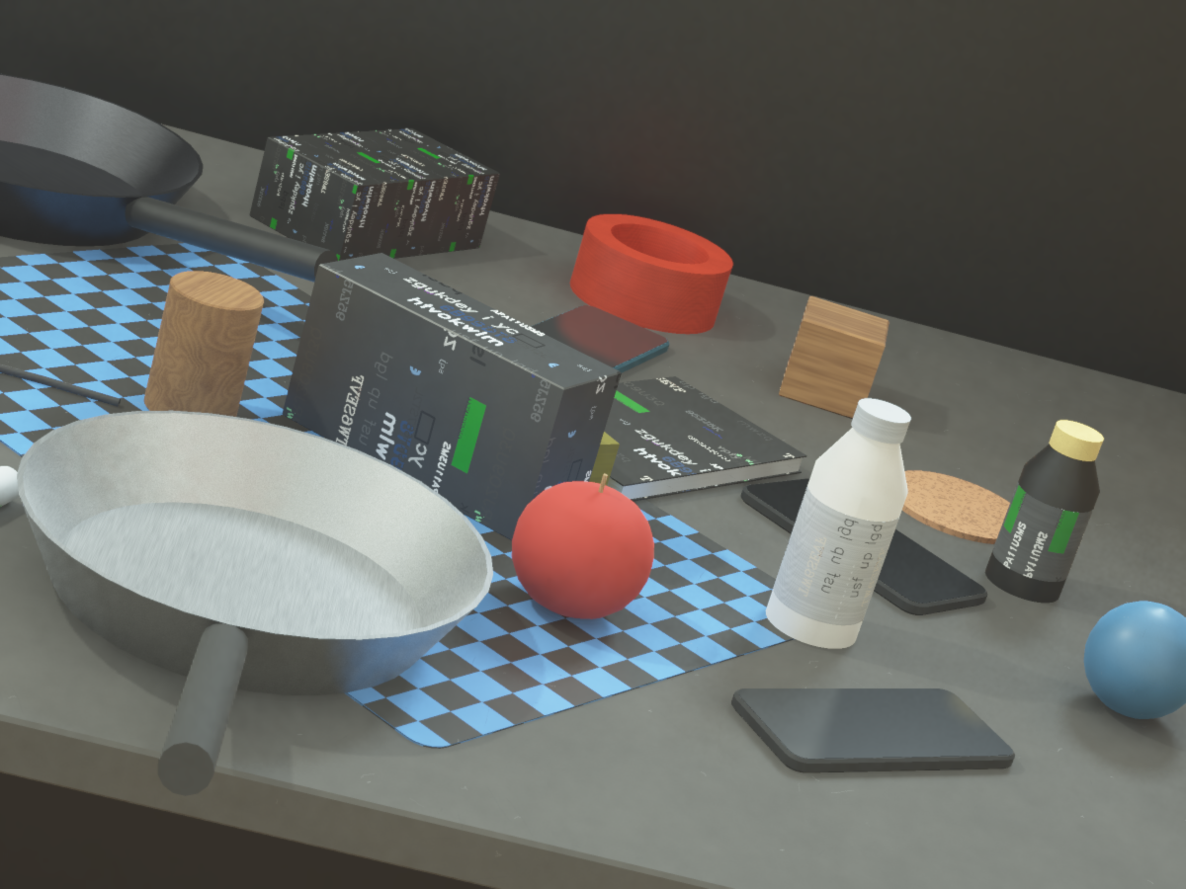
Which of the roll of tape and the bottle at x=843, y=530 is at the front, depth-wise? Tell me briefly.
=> the bottle
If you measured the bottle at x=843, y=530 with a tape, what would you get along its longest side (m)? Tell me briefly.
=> I'd guess 0.14 metres.
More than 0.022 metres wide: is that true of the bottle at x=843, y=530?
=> yes
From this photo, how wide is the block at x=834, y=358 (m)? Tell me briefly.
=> Just about 0.06 metres.
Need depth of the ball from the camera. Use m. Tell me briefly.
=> About 1.38 metres from the camera.
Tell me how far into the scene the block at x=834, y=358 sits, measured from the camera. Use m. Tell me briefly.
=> Roughly 1.74 metres from the viewpoint.
